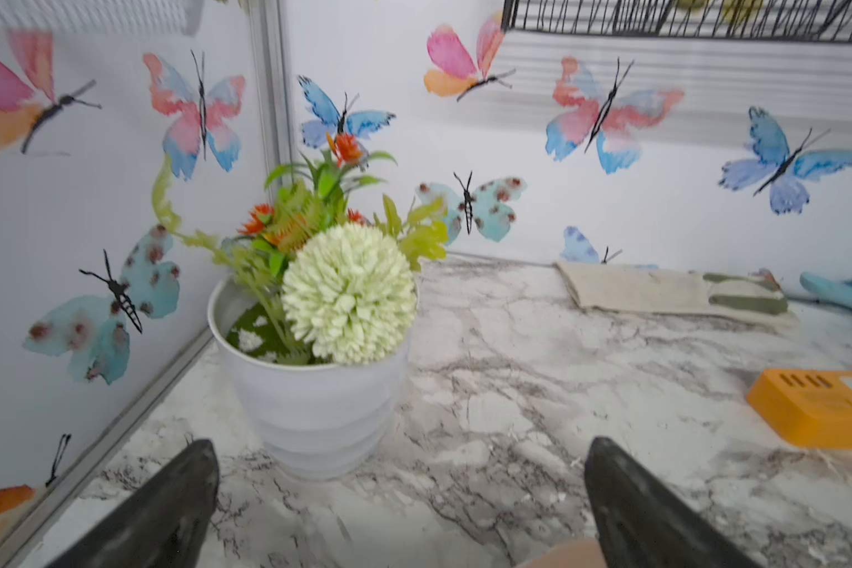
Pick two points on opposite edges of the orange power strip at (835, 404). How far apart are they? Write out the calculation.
True size ≈ 6.4 cm
Edge pixels: (834, 448), (836, 371)
Apparent size = √((836 − 834)² + (448 − 371)²) = 77 px
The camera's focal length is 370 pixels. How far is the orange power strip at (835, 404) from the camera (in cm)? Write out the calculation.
Depth = focal length × true size / apparent size = 370 × 6.4 / 77 = 30.8 cm
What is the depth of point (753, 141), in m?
0.444
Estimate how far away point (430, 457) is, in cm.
27.3
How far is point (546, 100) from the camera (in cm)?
46.7
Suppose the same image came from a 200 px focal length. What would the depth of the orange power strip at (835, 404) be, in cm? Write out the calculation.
Depth = focal length × true size / apparent size = 200 × 6.4 / 77 = 16.6 cm
